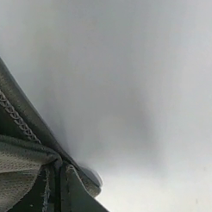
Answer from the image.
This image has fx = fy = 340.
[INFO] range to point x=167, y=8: 10 centimeters.
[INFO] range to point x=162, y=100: 12 centimeters.
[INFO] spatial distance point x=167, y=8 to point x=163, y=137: 5 centimeters.
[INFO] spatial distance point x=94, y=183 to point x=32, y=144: 4 centimeters.
